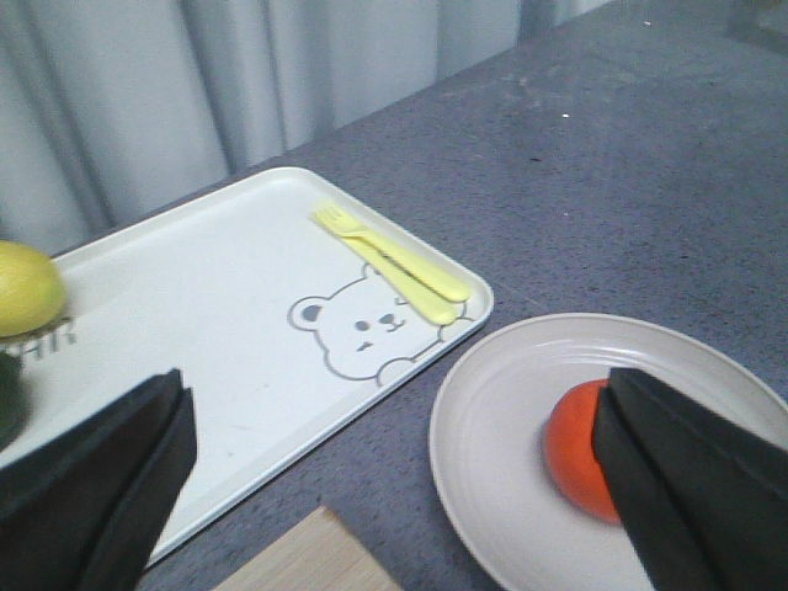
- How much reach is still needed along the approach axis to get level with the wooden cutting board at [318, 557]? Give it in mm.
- Close to 122 mm.
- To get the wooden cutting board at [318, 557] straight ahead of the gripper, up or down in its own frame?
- It's down in the gripper's frame.
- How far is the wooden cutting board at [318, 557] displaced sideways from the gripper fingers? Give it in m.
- Looks like 0.033 m left.
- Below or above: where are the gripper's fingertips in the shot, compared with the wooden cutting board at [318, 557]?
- The gripper's fingertips appear above the wooden cutting board at [318, 557] in the shot.
